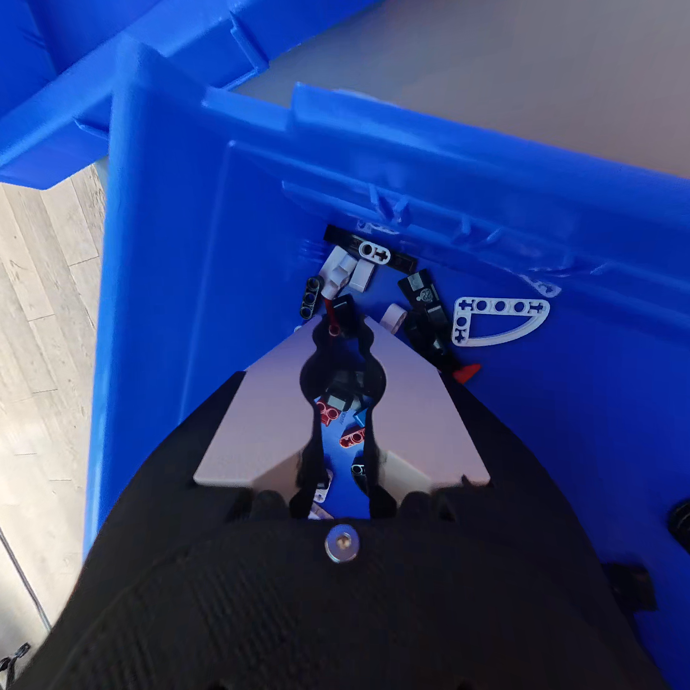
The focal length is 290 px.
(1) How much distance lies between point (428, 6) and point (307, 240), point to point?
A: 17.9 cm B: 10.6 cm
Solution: B
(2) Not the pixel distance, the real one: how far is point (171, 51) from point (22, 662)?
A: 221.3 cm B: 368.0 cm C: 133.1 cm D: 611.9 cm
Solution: B
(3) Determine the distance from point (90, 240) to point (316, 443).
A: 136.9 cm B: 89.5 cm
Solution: A
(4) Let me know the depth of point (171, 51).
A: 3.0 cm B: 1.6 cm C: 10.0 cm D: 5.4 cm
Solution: C
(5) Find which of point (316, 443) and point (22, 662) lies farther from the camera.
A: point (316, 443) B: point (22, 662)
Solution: B
